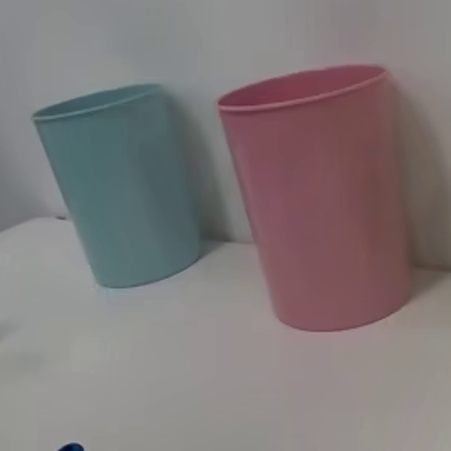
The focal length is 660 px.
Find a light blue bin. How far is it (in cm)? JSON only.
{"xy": [123, 176], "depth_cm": 73.7}
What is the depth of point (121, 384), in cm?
61.2
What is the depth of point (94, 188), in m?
0.74
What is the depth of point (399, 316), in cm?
63.1
